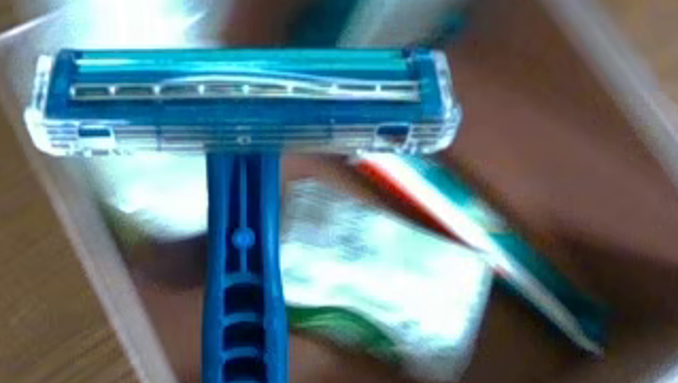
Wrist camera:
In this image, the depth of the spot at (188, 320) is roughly 27.8 cm.
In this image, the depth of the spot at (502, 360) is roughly 30.4 cm.
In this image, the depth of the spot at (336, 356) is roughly 28.9 cm.
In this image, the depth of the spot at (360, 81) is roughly 9.1 cm.
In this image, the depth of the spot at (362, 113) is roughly 8.9 cm.
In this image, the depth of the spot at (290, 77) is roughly 8.9 cm.
